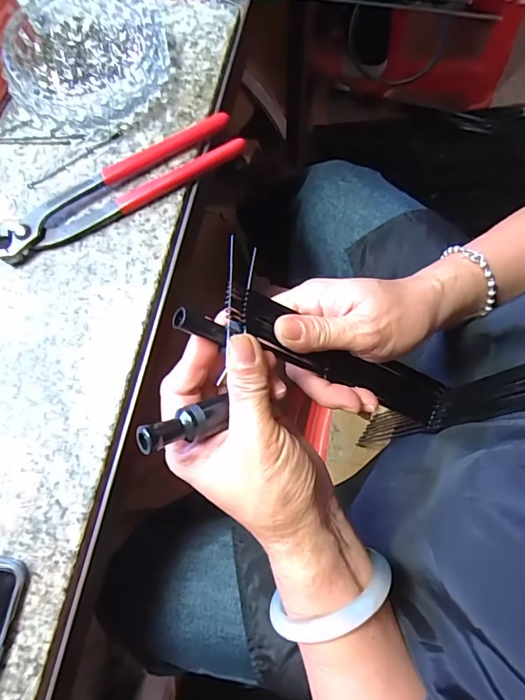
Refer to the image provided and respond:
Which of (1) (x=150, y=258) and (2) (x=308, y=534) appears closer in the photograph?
(2) (x=308, y=534)

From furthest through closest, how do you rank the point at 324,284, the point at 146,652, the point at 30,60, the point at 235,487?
1. the point at 146,652
2. the point at 30,60
3. the point at 324,284
4. the point at 235,487

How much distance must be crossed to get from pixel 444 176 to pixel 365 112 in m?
0.321

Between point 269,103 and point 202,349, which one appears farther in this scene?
point 269,103

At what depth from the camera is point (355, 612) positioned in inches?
8.36

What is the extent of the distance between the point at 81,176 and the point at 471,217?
108.9 centimetres

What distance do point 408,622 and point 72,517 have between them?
8.50 inches

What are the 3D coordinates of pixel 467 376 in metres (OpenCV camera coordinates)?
(0.157, 0.020, 0.332)

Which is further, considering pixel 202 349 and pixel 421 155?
pixel 421 155

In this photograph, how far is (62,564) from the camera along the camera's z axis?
0.279 metres

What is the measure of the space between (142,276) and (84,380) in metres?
0.086

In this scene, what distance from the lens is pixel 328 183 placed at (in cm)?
50.0

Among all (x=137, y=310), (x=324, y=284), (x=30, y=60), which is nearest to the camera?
(x=324, y=284)

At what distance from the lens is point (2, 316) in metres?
0.323

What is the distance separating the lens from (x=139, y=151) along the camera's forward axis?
0.351m

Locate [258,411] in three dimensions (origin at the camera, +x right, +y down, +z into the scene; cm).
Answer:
(-0.2, 2.9, 20.7)

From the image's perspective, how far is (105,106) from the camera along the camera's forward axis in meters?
0.336

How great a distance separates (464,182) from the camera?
1.134m

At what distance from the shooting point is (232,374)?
21.4 cm

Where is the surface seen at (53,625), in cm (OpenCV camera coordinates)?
(-13.1, 17.3, 27.2)

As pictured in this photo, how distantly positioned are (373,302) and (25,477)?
254 mm

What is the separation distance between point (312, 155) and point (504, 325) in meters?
1.155

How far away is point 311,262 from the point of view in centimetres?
54.9
